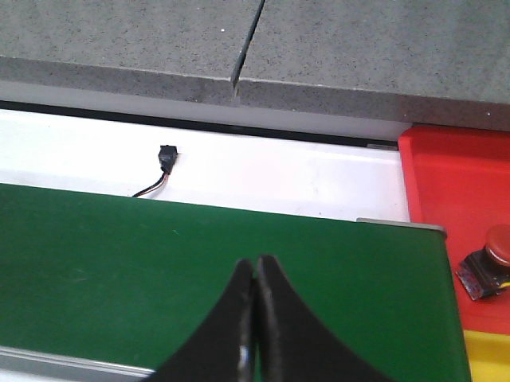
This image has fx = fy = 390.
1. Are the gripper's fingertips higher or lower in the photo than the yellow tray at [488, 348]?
In the photo, the gripper's fingertips appear higher than the yellow tray at [488, 348].
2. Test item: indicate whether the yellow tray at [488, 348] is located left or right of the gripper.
From the hand's current position, the yellow tray at [488, 348] is to the right.
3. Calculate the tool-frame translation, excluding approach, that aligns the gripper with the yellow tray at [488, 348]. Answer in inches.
The sideways and vertical offset from the gripper's axis to the yellow tray at [488, 348] is 7.7in to the right and 7.0in down.
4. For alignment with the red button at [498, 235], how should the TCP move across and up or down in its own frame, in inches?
To center the red button at [498, 235] on the tool axis, the gripper moves 8.2in to the right and 3.6in down.
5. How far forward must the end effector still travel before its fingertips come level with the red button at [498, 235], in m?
The axial distance from the jaws to the red button at [498, 235] is 0.207m.
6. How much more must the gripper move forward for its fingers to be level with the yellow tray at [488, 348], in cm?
Along the gripper's pointing direction, the yellow tray at [488, 348] lies ahead of the fingertips by 16.7cm.
